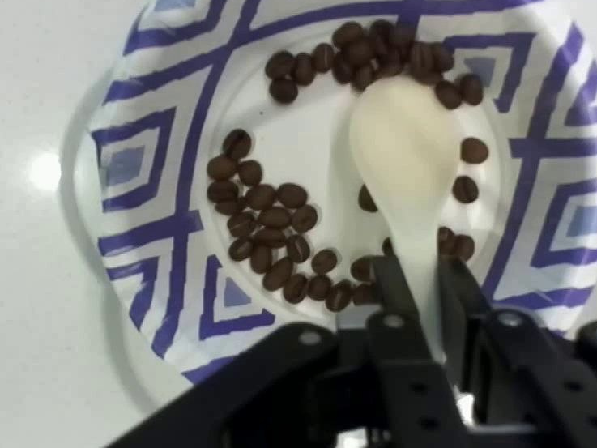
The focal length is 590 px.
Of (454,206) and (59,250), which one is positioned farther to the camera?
(59,250)

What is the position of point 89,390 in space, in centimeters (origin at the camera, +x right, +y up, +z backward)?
(-7.7, -6.2, -22.3)

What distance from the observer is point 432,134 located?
18.2cm

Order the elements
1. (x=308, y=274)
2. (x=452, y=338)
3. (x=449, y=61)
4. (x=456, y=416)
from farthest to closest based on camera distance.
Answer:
(x=308, y=274) → (x=449, y=61) → (x=452, y=338) → (x=456, y=416)

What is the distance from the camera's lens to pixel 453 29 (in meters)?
0.173

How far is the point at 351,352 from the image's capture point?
0.124 meters

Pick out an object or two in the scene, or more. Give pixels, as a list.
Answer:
- blue-and-white patterned plate (141, 167)

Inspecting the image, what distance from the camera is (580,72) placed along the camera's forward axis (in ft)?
0.534

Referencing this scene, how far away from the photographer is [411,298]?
138mm

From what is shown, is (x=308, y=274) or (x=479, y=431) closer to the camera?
(x=479, y=431)

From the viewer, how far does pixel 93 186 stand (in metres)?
0.209

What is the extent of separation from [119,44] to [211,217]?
6.6cm

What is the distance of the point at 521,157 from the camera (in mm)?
183

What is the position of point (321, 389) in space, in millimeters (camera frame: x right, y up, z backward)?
(5, -33, -118)

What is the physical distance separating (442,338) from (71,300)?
0.134 metres

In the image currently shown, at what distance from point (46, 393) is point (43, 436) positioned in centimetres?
1.7

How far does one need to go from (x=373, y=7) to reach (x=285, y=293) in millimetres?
94

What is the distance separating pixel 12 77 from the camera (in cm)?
20.3
